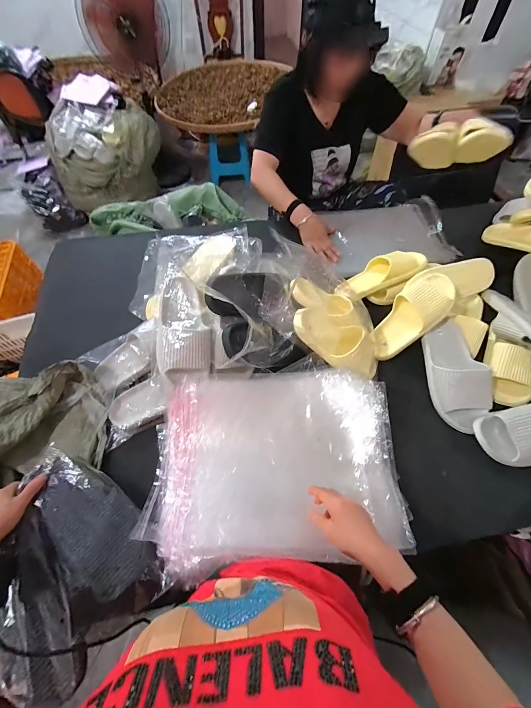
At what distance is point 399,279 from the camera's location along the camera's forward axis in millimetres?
779

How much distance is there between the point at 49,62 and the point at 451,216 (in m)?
2.465

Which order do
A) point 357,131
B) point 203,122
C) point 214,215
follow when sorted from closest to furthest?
point 357,131 < point 214,215 < point 203,122

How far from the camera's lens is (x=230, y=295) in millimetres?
623

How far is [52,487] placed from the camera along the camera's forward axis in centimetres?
53.6

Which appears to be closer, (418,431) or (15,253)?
(418,431)

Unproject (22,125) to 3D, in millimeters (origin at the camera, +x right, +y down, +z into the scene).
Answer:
(-1547, -1453, 1885)

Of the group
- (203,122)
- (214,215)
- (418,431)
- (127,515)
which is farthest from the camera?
(203,122)

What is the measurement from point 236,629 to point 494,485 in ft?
1.919

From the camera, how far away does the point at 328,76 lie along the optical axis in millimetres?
860

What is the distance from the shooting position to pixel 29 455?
60.0 centimetres

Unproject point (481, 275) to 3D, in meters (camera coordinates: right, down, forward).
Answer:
(0.568, -0.206, 0.779)

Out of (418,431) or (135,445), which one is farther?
(135,445)

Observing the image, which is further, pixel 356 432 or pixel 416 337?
pixel 416 337

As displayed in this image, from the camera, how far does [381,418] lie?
56.2 cm

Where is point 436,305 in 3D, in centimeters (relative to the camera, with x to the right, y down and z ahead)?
(38.9, -10.9, 67.2)

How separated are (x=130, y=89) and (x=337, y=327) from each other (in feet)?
7.951

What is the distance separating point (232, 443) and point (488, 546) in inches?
33.82

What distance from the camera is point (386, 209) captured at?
1.081 m

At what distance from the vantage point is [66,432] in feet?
2.098

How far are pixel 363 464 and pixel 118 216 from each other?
51.23 inches

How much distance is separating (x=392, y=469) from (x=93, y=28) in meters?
2.577

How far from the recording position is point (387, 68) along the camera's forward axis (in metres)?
1.863
